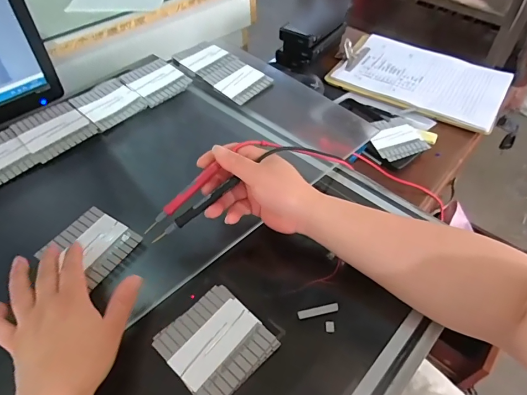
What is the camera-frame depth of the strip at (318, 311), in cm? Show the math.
Opposite edges: (297, 316), (338, 306)
True span parallel to the image plane ≈ 3.9 cm
Span in pixels = √((338 - 297)² + (316 - 306)²) = 42 px
Focal length ≈ 380 px
Distance = focal length · true span / span in pixels = 380 · 3.9 / 42 = 35.3 cm
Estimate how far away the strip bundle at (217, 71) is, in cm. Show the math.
Opposite edges: (173, 57), (273, 81)
True span parallel to the image plane ≈ 16.0 cm
Span in pixels = √((273 - 173)² + (81 - 57)²) = 103 px
Distance = focal length · true span / span in pixels = 380 · 16.0 / 103 = 59.0 cm
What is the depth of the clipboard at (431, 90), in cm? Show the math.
Opposite edges: (338, 62), (500, 108)
True span parallel to the image plane ≈ 33.2 cm
Span in pixels = √((500 - 338)² + (108 - 62)²) = 168 px
Distance = focal length · true span / span in pixels = 380 · 33.2 / 168 = 75.1 cm
